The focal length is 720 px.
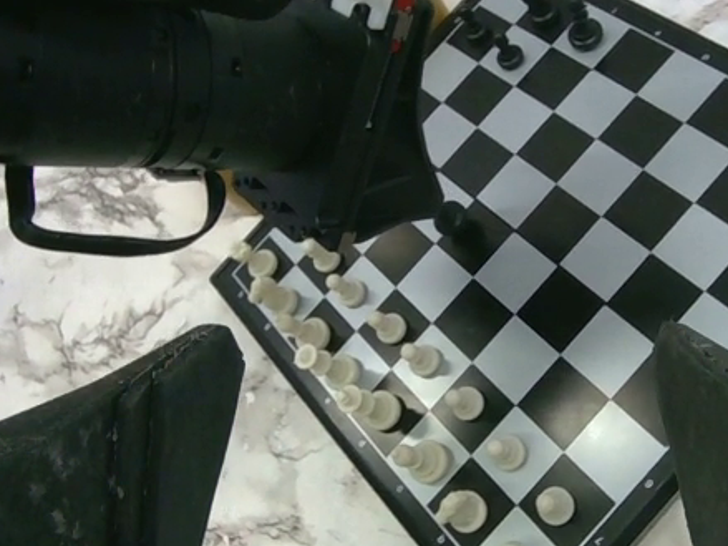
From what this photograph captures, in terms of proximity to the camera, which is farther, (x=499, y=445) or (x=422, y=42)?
(x=499, y=445)

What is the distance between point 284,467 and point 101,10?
0.275 meters

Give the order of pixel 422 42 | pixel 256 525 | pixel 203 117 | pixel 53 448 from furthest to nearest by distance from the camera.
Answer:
pixel 256 525 > pixel 422 42 > pixel 203 117 > pixel 53 448

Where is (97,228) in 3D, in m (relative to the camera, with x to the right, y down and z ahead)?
(-0.193, -0.034, 0.559)

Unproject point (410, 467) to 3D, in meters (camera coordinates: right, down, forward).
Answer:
(0.022, 0.088, 0.330)

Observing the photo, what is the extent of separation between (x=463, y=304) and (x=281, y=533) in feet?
0.510

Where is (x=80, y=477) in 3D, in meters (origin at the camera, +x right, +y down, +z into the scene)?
(-0.035, 0.025, 0.096)

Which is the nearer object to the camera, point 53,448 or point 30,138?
point 53,448

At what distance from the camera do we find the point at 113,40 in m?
0.198

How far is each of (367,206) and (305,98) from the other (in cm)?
7.1

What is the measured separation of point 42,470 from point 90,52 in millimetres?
137

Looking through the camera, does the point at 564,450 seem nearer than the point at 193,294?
Yes

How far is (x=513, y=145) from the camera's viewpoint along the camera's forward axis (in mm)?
384

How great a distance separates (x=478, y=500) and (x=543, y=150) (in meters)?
0.181

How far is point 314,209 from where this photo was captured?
0.863 feet

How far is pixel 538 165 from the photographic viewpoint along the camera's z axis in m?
0.372

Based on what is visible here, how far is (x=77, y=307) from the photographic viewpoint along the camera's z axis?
53.8 centimetres

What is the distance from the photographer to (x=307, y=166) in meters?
0.259

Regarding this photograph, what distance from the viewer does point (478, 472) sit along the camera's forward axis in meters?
0.333

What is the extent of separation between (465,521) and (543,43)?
0.260 meters

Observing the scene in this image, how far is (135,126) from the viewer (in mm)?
210

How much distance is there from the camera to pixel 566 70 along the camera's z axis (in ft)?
1.259

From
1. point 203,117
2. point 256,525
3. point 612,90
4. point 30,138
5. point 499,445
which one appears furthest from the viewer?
point 256,525
